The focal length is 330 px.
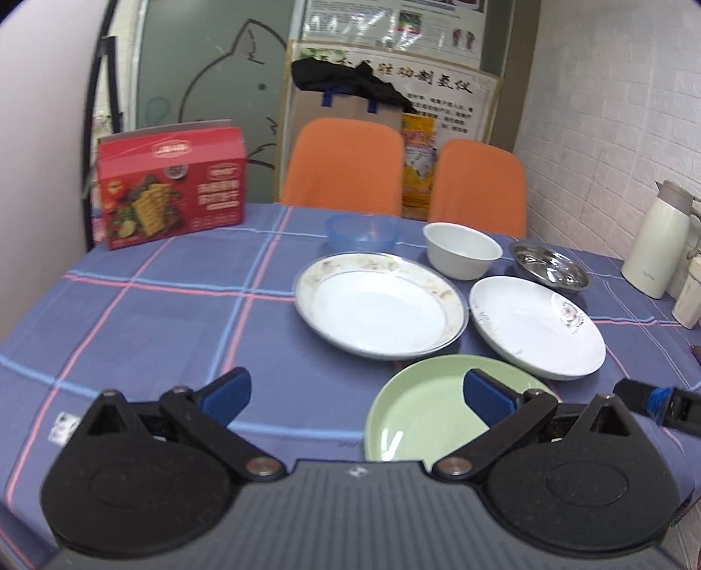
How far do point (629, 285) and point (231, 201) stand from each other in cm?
80.3

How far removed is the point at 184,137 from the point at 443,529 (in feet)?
1.68

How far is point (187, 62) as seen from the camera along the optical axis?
1.09m

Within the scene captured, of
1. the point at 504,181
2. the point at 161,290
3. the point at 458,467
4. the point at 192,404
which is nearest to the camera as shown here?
the point at 458,467

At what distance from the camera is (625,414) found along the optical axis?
0.07 m

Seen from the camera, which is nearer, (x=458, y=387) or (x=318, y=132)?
(x=458, y=387)

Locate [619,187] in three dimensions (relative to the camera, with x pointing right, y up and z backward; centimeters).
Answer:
(76.6, 30.9, -70.9)

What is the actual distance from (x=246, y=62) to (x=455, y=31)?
94.0 cm

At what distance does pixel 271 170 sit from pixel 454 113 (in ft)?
2.93

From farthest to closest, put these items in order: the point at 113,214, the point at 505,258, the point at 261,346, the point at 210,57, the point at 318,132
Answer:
the point at 210,57 → the point at 318,132 → the point at 505,258 → the point at 113,214 → the point at 261,346

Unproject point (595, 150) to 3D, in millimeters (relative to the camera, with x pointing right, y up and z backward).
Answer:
(770, 464, -798)

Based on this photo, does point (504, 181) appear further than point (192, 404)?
Yes

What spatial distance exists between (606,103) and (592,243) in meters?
0.48

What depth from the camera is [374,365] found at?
28.1 centimetres

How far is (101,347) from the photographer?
23.2 centimetres

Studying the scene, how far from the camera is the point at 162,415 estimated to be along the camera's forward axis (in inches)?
3.16

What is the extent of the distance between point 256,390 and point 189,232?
31.7 cm

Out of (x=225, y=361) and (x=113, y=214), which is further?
(x=113, y=214)

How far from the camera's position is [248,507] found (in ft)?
0.15

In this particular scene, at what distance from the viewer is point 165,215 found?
1.319 ft

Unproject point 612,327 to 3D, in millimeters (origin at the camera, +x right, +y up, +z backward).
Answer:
(383, -55, -389)

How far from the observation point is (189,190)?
40.7cm

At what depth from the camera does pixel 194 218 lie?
1.424 ft
